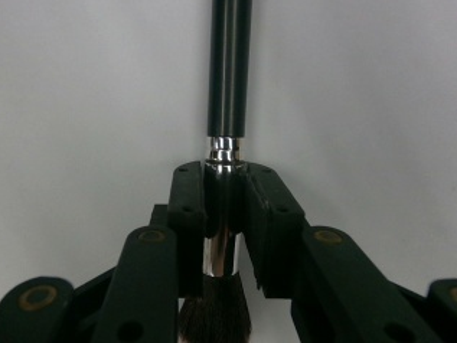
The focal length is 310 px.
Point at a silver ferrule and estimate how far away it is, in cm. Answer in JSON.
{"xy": [224, 166], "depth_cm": 8.5}
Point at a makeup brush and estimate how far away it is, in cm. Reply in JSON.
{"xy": [214, 314], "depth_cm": 8.8}
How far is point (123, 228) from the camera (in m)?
0.12
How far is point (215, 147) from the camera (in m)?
0.09
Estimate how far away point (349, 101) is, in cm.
9.9
